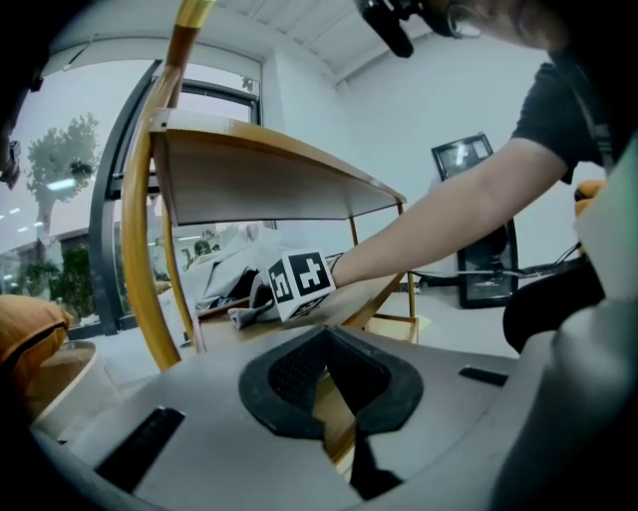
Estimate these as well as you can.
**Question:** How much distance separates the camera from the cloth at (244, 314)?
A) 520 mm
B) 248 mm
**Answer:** B) 248 mm

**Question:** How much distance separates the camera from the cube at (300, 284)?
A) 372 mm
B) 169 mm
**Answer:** B) 169 mm

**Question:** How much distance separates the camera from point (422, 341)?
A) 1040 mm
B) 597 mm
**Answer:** B) 597 mm

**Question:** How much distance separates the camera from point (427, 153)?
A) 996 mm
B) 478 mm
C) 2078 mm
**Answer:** A) 996 mm

